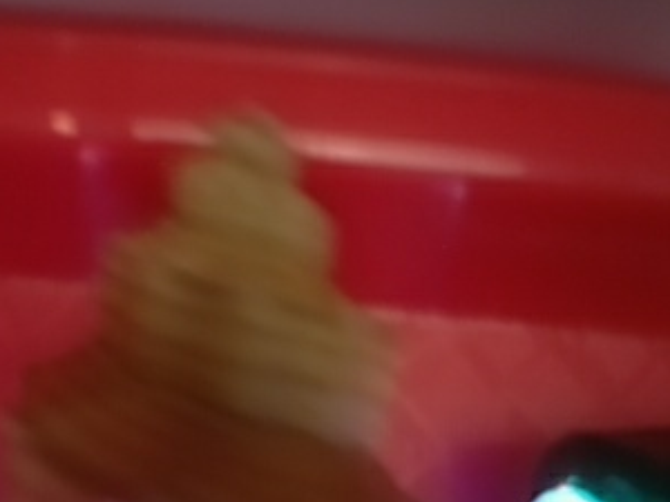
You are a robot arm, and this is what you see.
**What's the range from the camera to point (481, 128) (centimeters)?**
7.4cm

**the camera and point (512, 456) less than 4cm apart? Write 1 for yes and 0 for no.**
0

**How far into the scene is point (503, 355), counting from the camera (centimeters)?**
7.5cm

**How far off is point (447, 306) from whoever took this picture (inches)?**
2.9in

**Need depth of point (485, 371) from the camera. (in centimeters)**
7.4cm

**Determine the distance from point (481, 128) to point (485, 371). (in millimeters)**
24mm

